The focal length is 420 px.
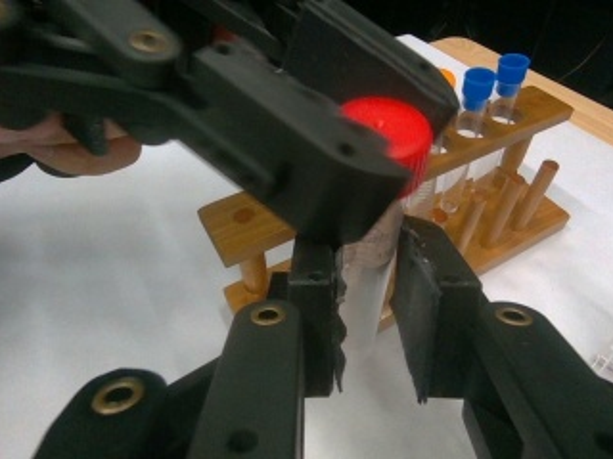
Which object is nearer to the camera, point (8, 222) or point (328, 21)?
point (328, 21)

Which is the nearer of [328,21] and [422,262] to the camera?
[328,21]

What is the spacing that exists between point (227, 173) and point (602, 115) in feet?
1.693

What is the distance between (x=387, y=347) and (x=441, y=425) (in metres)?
0.050

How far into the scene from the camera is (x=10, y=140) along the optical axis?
4.24 inches

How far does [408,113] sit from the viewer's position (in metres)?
0.074

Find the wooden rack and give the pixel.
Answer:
[504,180]

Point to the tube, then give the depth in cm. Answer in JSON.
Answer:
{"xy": [364, 295], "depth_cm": 11.7}

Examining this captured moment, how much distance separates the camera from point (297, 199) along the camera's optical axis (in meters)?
0.065

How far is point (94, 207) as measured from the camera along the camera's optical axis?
33.2 cm

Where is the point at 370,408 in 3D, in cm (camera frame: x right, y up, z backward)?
(3.4, -9.5, -21.9)

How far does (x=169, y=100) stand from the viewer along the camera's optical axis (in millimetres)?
62

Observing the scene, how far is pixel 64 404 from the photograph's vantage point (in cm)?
22.6

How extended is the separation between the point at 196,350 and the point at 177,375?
0.017 m

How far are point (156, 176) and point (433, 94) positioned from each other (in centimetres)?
32.1

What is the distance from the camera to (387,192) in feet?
0.202

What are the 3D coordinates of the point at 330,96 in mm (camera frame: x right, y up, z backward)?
(5, 26, -82)

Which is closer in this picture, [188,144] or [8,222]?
[188,144]

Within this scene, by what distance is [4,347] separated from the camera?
0.251 metres
